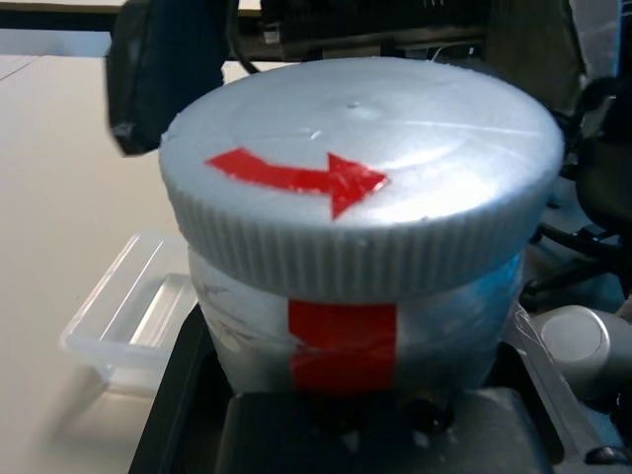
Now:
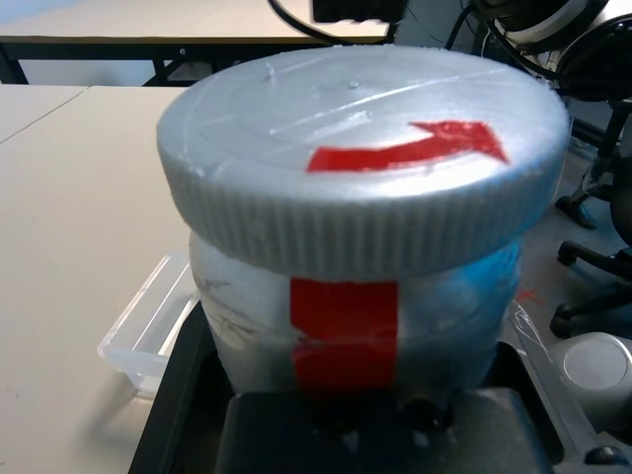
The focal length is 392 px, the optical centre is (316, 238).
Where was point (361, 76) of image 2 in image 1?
moved
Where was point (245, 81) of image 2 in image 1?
moved
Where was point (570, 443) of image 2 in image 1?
on the gripper
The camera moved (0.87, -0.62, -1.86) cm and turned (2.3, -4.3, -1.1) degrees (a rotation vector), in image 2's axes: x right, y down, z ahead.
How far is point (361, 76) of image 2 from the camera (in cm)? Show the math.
In image 1: it moved, so can't triangulate
Depth by eye: about 7.4 cm
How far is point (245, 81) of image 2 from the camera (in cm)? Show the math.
In image 1: it moved, so can't triangulate
Depth by eye: about 7.5 cm
